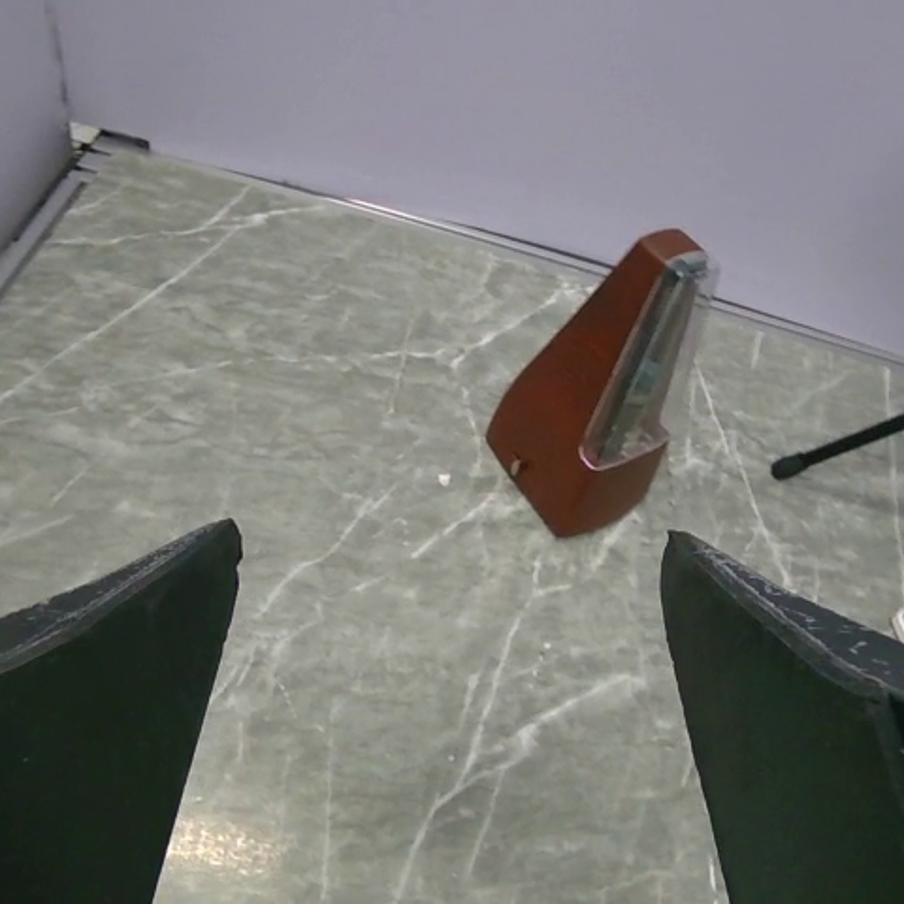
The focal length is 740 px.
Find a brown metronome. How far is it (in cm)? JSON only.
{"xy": [579, 437], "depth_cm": 47.4}
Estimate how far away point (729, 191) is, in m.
0.670
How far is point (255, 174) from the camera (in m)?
0.682
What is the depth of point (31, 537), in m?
0.417
